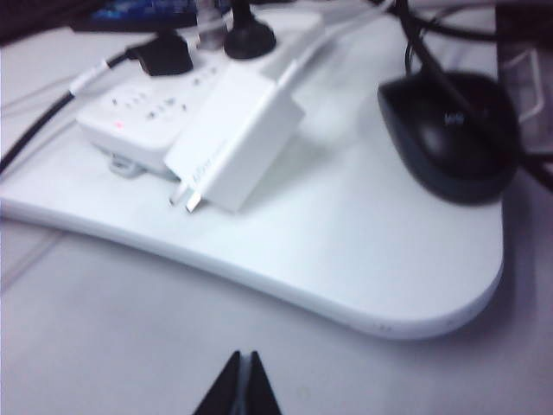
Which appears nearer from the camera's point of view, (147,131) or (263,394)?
(263,394)

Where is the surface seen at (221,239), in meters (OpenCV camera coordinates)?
(-0.031, 0.018, 0.206)

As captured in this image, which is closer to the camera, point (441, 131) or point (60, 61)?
point (441, 131)

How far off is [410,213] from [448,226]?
1.8 cm

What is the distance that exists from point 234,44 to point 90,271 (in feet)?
0.611

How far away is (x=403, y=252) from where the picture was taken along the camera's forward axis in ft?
0.603

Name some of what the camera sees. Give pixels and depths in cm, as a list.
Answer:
- socket (174,108): 24.9 cm

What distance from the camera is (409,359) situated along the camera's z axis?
0.680 feet

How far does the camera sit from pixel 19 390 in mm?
225

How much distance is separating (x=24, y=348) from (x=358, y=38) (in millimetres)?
325

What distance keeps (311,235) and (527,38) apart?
25.4 cm

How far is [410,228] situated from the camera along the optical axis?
0.630ft

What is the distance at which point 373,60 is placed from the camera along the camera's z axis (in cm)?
29.8

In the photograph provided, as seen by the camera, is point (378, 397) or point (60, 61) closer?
point (378, 397)

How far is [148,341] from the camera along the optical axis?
9.21 inches

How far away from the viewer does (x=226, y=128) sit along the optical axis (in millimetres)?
196

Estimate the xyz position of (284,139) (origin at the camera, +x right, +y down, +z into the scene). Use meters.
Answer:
(0.002, -0.035, 0.206)

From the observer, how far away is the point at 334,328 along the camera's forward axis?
22.4 centimetres
